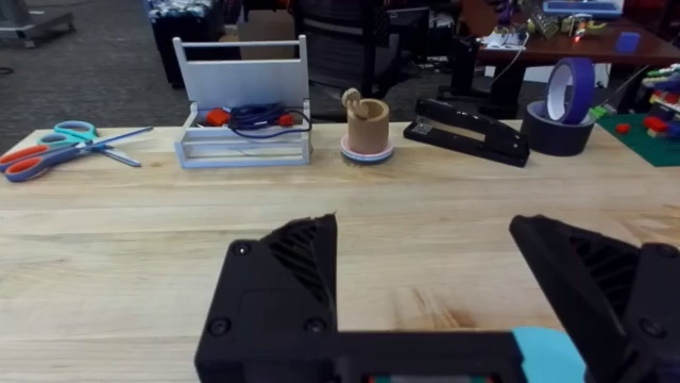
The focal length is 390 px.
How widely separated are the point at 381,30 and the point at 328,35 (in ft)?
0.838

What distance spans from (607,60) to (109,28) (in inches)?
211.38

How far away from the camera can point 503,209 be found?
0.470m

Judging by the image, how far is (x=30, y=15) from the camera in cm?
429.7

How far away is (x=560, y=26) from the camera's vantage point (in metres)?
1.467

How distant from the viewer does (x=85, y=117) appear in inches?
108.64

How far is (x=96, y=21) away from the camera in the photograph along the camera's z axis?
5070 mm

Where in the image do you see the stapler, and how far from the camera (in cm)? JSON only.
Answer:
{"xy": [466, 130], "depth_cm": 56.4}

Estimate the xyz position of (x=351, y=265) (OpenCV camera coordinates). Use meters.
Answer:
(0.015, 0.072, 0.398)

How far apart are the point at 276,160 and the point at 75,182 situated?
0.274 metres

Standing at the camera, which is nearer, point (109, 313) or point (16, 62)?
point (109, 313)

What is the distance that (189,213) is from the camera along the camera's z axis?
0.472m

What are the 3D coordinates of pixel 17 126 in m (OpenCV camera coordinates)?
(-2.204, -0.478, 2.668)

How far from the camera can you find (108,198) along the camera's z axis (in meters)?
0.498

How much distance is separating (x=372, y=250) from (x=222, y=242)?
166mm

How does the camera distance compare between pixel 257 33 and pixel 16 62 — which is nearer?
pixel 257 33

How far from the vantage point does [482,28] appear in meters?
1.559

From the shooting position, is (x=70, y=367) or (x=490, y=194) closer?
(x=70, y=367)
